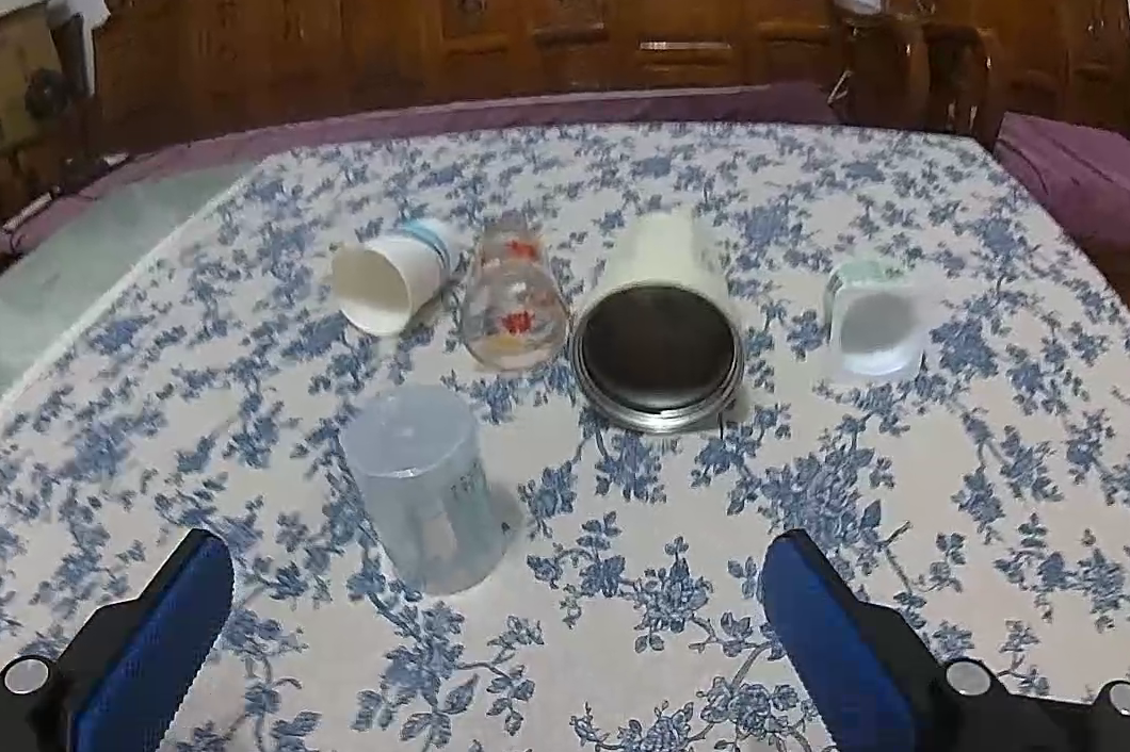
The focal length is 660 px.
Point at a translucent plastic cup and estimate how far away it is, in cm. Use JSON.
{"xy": [428, 486], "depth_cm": 25.2}
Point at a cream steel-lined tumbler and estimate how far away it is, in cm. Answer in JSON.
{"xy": [662, 321], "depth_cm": 35.6}
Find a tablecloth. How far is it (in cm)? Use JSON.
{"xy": [929, 544], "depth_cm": 25.7}
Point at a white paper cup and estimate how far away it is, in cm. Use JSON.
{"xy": [390, 280], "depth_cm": 45.3}
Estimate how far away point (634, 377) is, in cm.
36.1
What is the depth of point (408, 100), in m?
1.493
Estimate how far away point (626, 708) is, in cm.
23.1
